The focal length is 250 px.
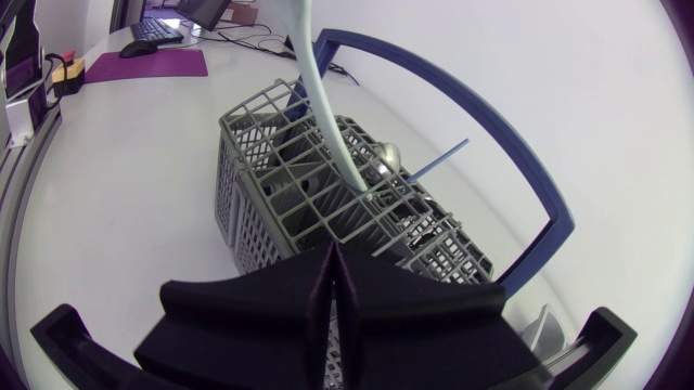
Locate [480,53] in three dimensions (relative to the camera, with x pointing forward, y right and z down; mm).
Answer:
(519, 391, -351)

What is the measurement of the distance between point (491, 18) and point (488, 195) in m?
0.495

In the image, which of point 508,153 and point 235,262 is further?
point 235,262

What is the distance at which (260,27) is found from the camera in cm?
121.8

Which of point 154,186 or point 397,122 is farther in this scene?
point 397,122

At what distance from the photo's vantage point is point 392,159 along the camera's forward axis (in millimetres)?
184

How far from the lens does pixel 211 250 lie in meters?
0.216

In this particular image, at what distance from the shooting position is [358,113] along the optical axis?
0.648 metres

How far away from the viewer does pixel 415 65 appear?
0.399 ft

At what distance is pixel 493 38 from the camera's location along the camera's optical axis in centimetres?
47.7

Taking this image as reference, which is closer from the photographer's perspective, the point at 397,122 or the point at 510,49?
the point at 510,49

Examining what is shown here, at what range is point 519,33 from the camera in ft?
1.358

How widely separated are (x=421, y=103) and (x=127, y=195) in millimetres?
746

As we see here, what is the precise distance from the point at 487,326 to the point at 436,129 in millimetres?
712

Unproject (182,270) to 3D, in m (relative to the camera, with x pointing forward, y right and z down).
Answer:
(0.186, -0.143, 0.082)

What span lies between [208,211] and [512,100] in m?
0.672

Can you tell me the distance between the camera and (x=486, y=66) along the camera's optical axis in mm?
516

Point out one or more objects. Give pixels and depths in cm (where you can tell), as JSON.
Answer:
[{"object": "grey wire cutlery basket", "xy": [267, 163]}, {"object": "pale green utensil handle", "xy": [319, 99]}, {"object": "metal spoon", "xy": [386, 159], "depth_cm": 18.3}]
